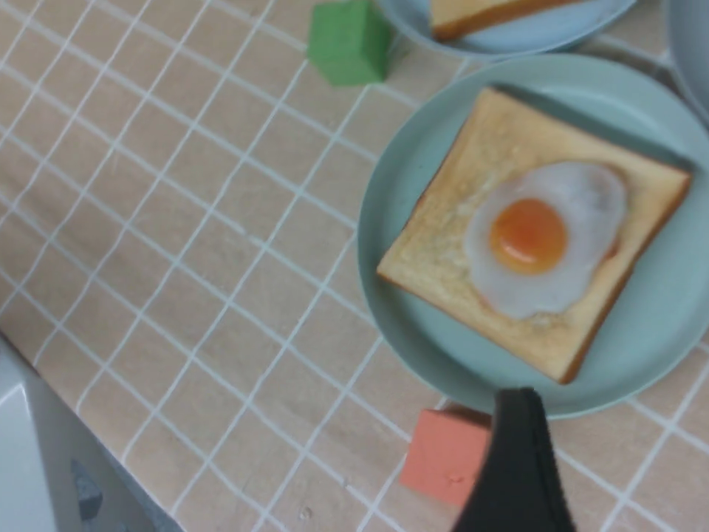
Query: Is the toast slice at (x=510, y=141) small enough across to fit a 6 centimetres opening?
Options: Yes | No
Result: No
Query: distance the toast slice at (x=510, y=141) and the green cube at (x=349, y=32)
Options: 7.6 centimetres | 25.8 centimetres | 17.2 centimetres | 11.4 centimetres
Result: 11.4 centimetres
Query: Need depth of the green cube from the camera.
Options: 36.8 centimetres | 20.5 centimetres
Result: 36.8 centimetres
